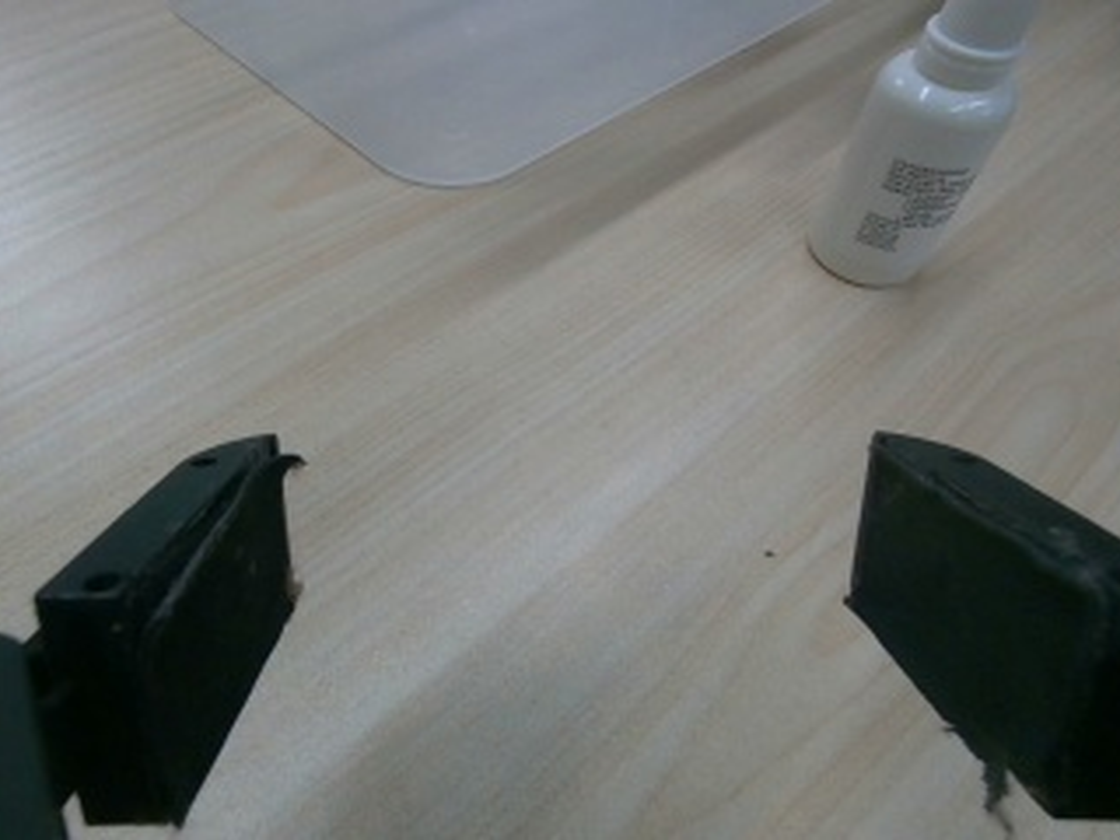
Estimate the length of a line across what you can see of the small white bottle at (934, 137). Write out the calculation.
Physical size ≈ 2.9 cm
Endpoints: (867, 108), (985, 160)
Apparent size = sqrt((985 - 867)^2 + (160 - 108)^2) = 129 px
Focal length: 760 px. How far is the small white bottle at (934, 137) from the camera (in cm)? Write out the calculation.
Distance = focal length * physical size / apparent size = 760 * 2.9 / 129 = 17.1 cm
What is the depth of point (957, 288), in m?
0.21
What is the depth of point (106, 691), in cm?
6.4
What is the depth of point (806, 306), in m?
0.20
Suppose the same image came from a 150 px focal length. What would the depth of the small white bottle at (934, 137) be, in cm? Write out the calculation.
Distance = focal length * physical size / apparent size = 150 * 2.9 / 129 = 3.4 cm
